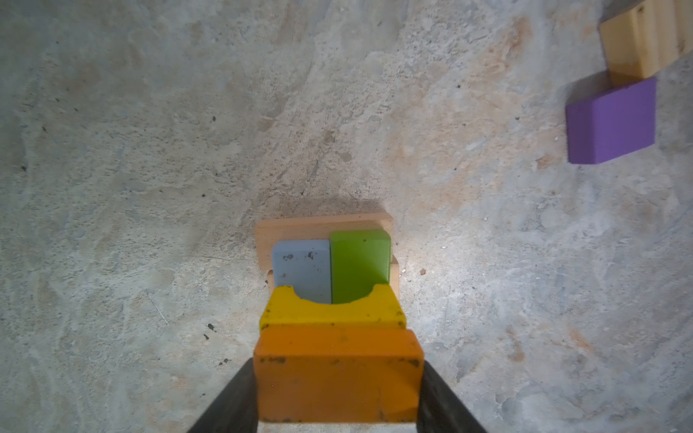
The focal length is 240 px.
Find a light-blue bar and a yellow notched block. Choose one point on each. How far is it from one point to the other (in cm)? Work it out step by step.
Light-blue bar: pixel (300, 270), depth ~ 11.9 cm
Yellow notched block: pixel (334, 311), depth ~ 10.0 cm
Gap across the image ~ 2.1 cm
Depth gap = 11.9 - 10.0 = 1.9 cm
Straight-line distance = sqrt(gap across the image**2 + depth gap**2) = sqrt(2.1**2 + 1.9**2) = 2.8 cm
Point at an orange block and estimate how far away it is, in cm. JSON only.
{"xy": [338, 375], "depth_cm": 8.2}
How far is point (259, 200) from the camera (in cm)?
14.0
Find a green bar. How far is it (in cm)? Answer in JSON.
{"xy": [360, 262], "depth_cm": 11.9}
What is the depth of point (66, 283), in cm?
15.2
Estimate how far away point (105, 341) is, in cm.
16.3
